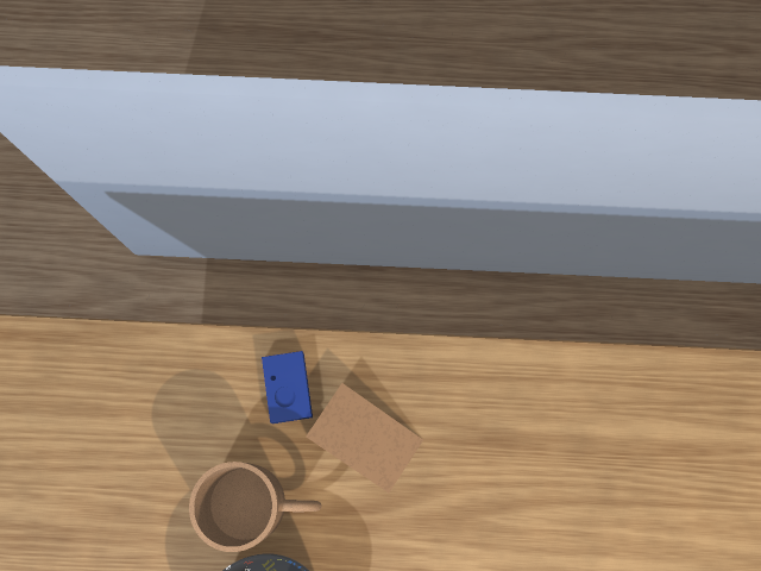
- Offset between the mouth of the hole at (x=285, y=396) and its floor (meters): 0.004
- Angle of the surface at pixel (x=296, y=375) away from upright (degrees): 90
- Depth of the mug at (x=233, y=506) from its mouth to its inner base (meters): 0.092
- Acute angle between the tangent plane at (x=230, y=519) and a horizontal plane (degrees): 0
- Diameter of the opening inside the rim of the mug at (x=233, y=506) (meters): 0.076
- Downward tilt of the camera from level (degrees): 79
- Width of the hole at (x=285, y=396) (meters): 0.022
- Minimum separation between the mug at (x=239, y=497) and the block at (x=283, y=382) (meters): 0.046
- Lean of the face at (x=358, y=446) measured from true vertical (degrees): 70
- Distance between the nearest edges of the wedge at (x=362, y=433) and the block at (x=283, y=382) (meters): 0.008
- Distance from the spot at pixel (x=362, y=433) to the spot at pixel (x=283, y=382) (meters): 0.099
